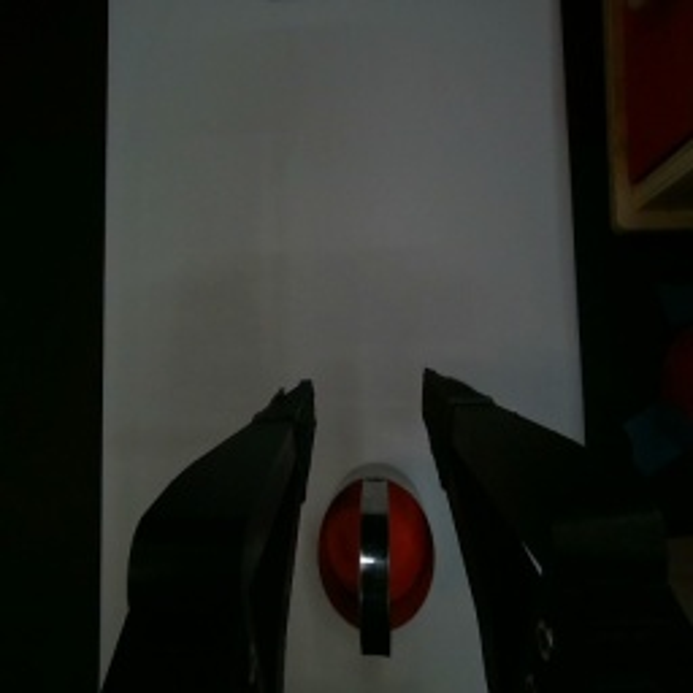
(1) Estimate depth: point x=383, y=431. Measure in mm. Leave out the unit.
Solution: 220
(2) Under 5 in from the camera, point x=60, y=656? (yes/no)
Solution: No
